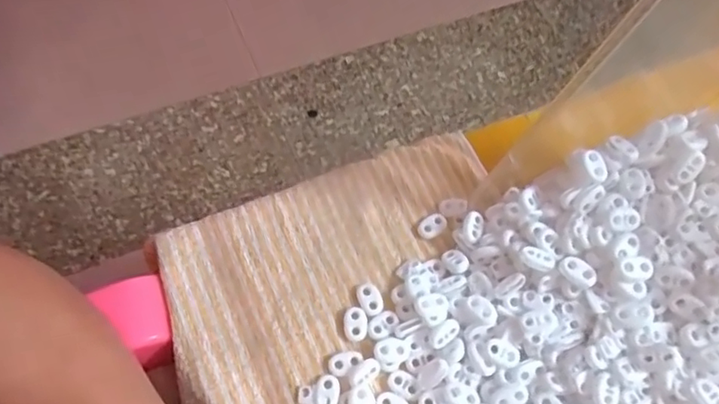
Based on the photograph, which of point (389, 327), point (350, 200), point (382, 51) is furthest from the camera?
point (382, 51)

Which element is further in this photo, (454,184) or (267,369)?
(454,184)

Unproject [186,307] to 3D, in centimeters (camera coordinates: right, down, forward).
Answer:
(-11.4, 7.0, 38.2)

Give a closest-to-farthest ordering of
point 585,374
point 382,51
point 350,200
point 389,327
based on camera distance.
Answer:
point 585,374, point 389,327, point 350,200, point 382,51

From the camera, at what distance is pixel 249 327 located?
0.378 meters

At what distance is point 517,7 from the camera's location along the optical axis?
123.5 cm

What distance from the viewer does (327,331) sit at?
1.249 feet

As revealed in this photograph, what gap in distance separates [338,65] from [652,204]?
83.7 centimetres

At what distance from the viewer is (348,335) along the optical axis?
0.377m

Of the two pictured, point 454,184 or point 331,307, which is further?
point 454,184

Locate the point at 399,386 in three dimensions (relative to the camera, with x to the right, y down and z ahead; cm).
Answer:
(2.5, 11.6, 36.5)

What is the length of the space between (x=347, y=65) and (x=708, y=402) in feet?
2.997

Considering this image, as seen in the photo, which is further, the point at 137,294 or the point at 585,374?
the point at 137,294

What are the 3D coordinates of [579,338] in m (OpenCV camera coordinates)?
(0.133, 0.082, 0.350)

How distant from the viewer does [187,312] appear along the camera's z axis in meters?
0.377

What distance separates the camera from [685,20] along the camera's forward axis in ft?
4.666

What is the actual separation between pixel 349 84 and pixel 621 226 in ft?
2.658

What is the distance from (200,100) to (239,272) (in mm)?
713

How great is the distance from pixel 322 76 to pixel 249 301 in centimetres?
78.4

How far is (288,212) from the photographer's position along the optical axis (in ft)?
1.362

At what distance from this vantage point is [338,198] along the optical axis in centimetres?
42.2

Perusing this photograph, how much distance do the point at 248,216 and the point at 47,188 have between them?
681 mm

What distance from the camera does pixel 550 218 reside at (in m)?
0.374
